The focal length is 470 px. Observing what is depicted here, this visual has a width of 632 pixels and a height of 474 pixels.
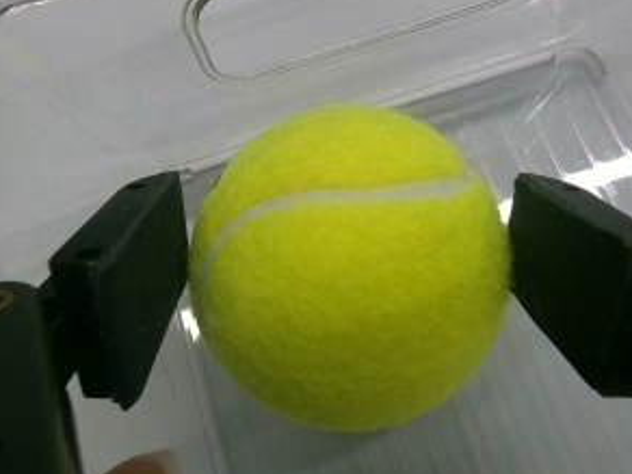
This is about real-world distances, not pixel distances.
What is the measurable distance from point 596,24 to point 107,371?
17.5 centimetres

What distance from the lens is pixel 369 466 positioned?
12.1 cm

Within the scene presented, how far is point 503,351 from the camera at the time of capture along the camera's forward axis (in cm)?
12.7

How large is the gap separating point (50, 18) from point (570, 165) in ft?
0.616

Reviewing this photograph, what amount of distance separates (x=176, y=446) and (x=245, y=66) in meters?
0.120

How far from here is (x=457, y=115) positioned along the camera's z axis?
0.487ft

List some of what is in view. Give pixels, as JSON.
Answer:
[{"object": "tennis ball", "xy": [349, 273]}]

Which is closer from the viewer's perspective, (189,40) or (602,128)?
(602,128)

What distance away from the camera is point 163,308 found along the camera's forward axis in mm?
90

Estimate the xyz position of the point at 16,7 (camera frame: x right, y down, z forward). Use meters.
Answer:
(-0.114, -0.088, 0.179)

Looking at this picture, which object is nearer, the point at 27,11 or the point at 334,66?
the point at 334,66

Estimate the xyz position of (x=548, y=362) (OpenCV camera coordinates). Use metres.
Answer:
(0.063, 0.034, 0.126)

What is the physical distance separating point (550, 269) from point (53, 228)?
0.141m

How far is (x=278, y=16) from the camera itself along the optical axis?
165 mm

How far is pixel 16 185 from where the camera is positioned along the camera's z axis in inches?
6.03

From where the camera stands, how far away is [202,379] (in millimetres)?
130

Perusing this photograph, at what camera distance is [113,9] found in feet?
0.563
